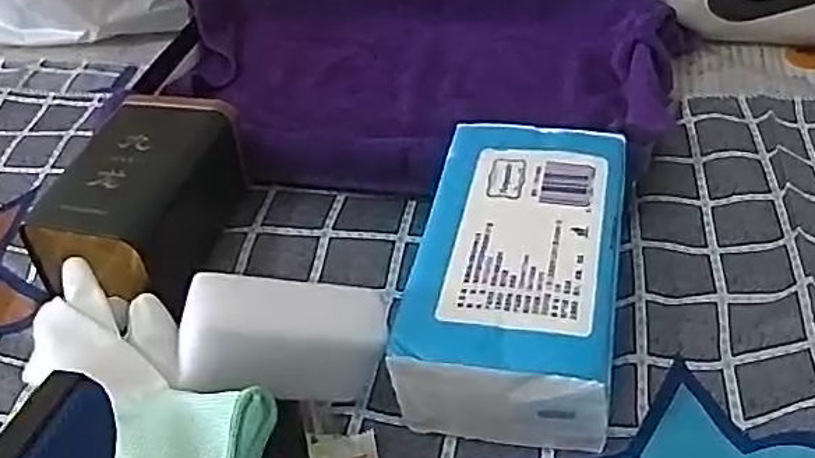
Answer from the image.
If a text caption were centered exactly between the blue tissue pack and the white sponge block at [296, 340], on which side of the caption would the blue tissue pack be: left or right?
right
Sweeping across the picture rightward, which of the blue tissue pack or the white sponge block at [296, 340] gets touched first?
the white sponge block
